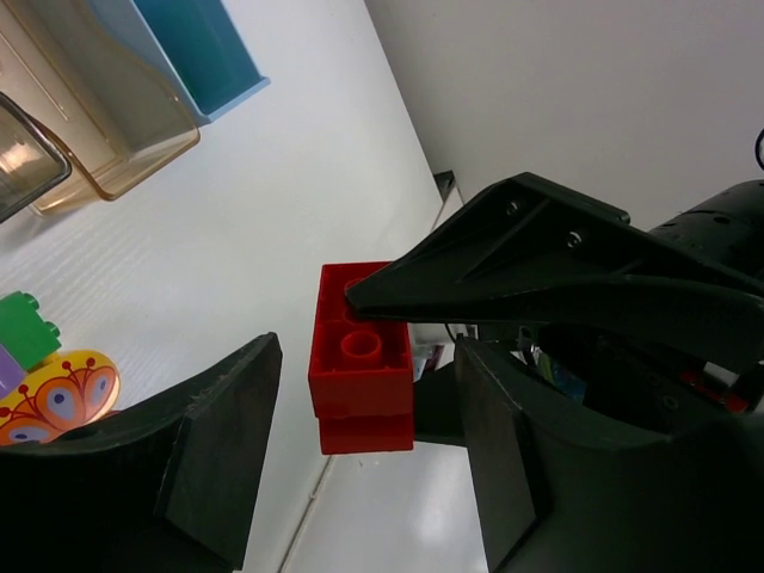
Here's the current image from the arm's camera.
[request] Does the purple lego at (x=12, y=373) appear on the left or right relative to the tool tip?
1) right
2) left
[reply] 2
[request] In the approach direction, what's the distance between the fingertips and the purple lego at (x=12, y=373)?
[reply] 1.6 centimetres
